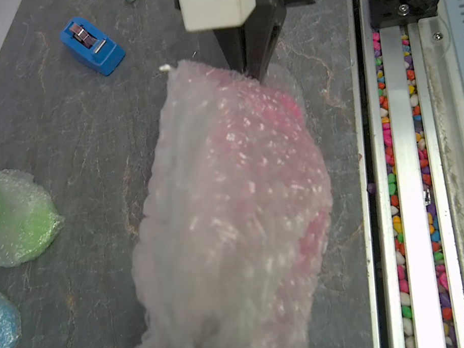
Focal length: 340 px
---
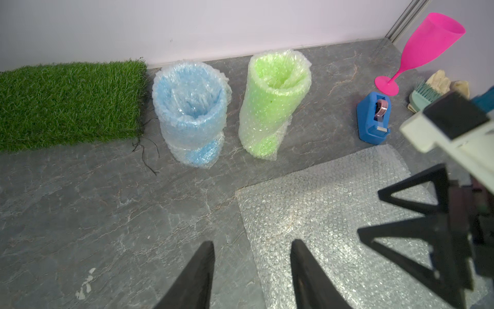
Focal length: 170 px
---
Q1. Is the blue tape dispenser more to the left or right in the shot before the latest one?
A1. Left

